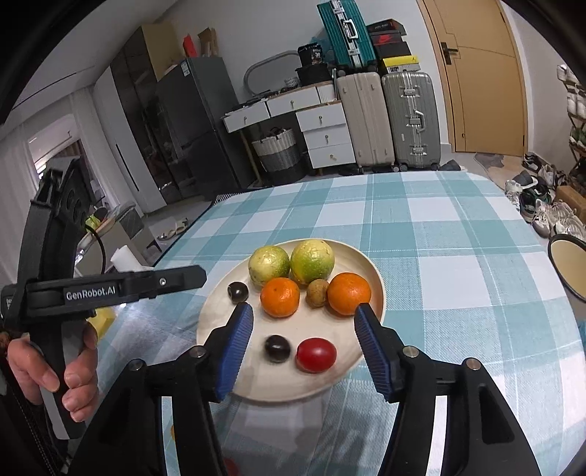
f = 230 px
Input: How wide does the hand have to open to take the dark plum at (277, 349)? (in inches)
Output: 1.0
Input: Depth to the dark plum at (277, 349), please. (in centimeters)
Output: 18.4
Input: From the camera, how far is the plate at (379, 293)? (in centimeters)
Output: 19.9
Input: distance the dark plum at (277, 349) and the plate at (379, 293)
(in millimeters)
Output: 105
